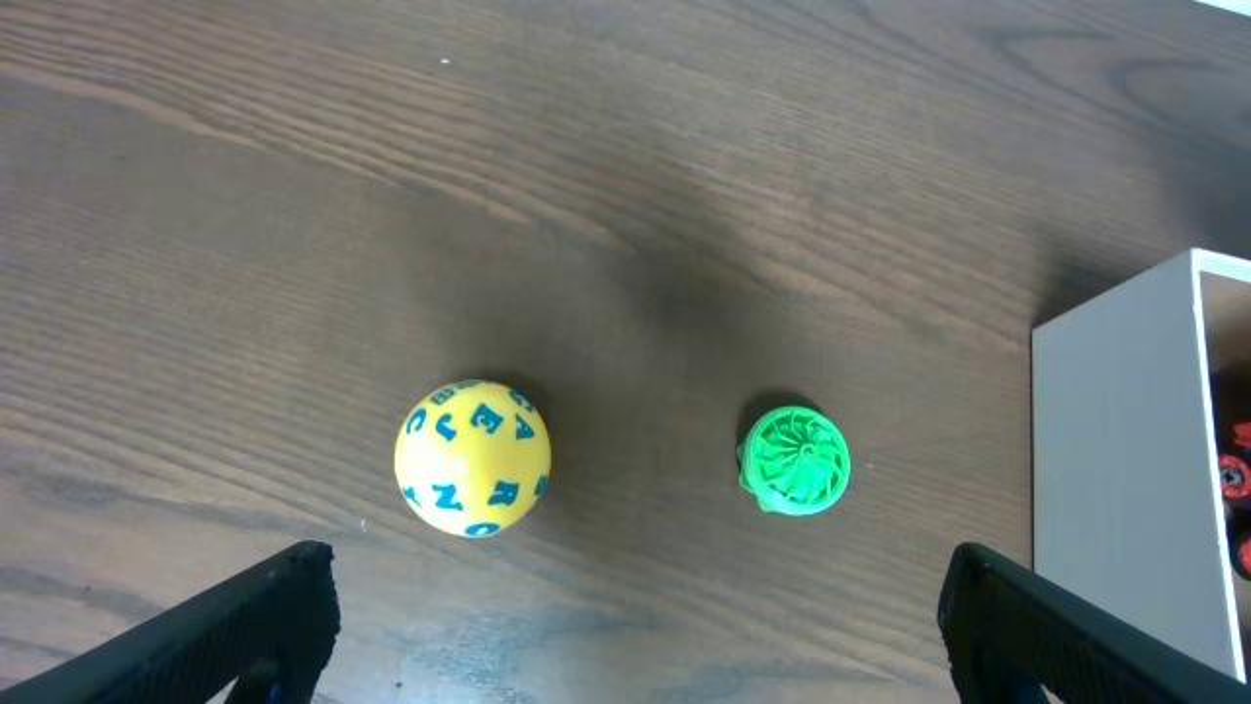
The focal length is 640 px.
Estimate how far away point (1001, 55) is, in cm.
44.2
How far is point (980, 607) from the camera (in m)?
0.087
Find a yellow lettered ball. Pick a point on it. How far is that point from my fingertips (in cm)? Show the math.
Where the fingertips would meet: pixel (623, 578), depth ~ 9.5 cm
Yellow lettered ball: pixel (472, 442), depth ~ 24.9 cm
Forward = object depth - fingertip depth = 24.9 - 9.5 = 15.4 cm
Right of the fingertips ~ -6.1 cm
Down from the fingertips ~ 0.1 cm
Straight-line distance = sqrt(forward**2 + right**2 + down**2) = sqrt(15.4**2 + (-6.1)**2 + 0.1**2) = 16.6 cm
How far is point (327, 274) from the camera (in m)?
0.332
